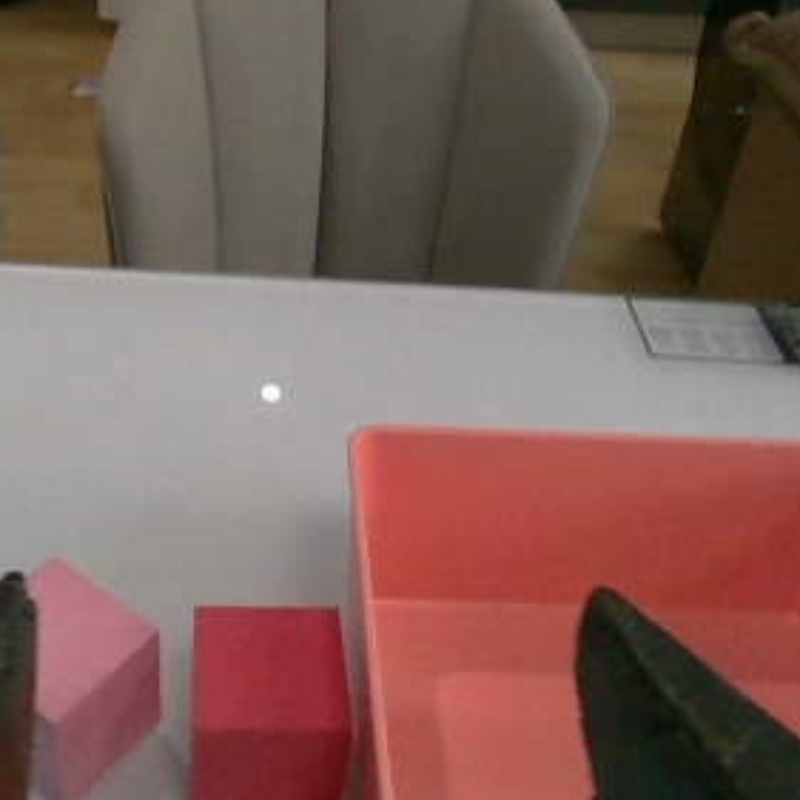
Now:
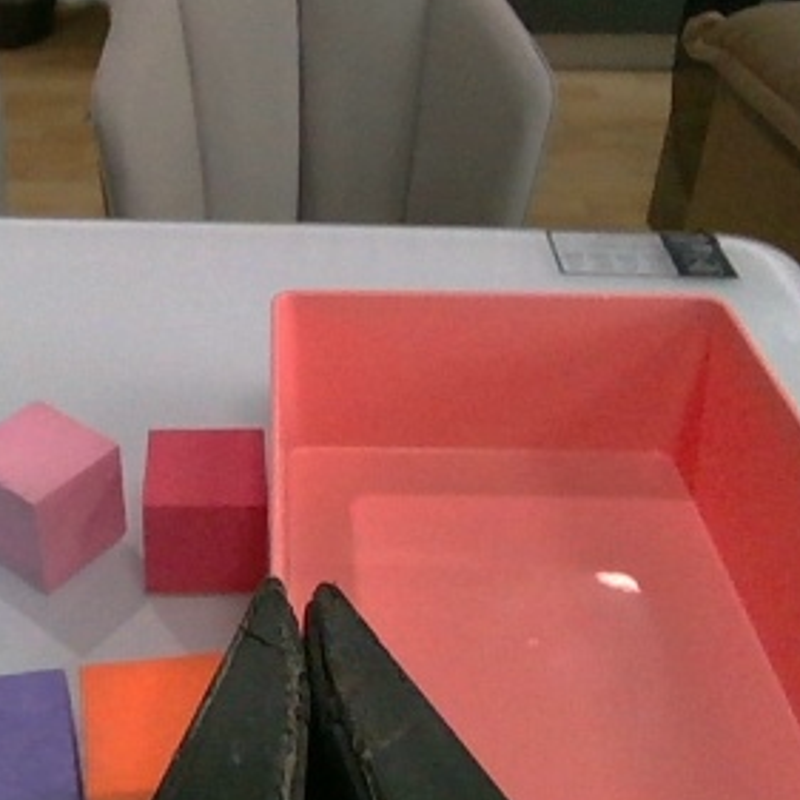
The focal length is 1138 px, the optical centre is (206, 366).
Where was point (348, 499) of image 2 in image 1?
[437, 675]
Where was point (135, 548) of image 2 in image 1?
[174, 746]
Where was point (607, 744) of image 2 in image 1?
out of view
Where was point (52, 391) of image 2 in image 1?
[62, 505]
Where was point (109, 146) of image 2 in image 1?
[117, 168]
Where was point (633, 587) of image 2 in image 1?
out of view
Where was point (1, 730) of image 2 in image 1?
out of view
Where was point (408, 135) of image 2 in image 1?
[447, 155]
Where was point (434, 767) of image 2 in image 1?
on the gripper
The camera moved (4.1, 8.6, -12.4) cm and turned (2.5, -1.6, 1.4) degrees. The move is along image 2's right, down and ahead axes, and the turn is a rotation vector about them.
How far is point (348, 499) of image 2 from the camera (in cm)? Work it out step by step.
Match in image 1: (437, 675)
Lens distortion: small
Corrected for the turn = (437, 675) rotated by (-2.5, 1.6, -1.4) degrees = (482, 725)
Shift in y = 725 - 499 = 226 px
Pixels from centre = 725 - 366 = 359 px
Depth = (focal length · move down - pixels from centre · move ahead) / shift = (1138 · 8.6 - 359 · (-12.4)) / 226 = (9786.8 - (-4451.6)) / 226 = 14238.4 / 226 = 63.0 cm
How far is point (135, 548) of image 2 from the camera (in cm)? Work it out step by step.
Match in image 1: (174, 746)
Lens distortion: small
Corrected for the turn = (174, 746) rotated by (-2.5, 1.6, -1.4) degrees = (216, 802)
Shift in y = 802 - 548 = 254 px
Pixels from centre = 802 - 366 = 436 px
Depth = (focal length · move down - pixels from centre · move ahead) / shift = (1138 · 8.6 - 436 · (-12.4)) / 254 = (9786.8 - (-5406.4)) / 254 = 15193.2 / 254 = 59.8 cm
